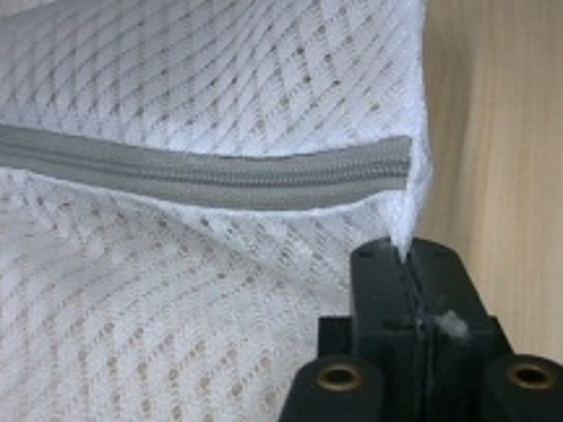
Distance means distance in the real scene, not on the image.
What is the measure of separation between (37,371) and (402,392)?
0.098 m

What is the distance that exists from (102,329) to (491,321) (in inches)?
3.53

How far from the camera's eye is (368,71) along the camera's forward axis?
14.1 centimetres

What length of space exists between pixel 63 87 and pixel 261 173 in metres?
0.069

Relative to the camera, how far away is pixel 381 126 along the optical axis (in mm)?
139

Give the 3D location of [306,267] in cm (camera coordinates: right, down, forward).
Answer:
(0.6, 1.4, 13.7)

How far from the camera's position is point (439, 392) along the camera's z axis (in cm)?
7.6

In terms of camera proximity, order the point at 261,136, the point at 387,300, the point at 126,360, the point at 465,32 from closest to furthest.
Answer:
the point at 387,300 → the point at 126,360 → the point at 261,136 → the point at 465,32

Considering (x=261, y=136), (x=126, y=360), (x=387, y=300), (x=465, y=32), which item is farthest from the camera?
(x=465, y=32)

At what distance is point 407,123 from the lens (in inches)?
5.36

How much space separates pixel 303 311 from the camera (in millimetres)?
128

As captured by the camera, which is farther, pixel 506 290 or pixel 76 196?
pixel 76 196

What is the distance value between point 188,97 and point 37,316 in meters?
0.068

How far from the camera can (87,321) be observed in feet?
0.442

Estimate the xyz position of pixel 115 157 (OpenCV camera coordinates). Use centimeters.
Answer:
(-4.5, -1.5, 16.6)

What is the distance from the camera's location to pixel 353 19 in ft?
0.498

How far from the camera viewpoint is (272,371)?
0.382ft

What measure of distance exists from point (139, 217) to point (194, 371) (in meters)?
0.056

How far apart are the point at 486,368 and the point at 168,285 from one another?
0.091 m

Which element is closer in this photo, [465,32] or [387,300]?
[387,300]

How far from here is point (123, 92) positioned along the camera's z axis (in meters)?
0.169

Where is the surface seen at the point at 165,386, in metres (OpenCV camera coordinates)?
(-0.023, 0.036, 0.117)

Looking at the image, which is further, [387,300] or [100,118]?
[100,118]
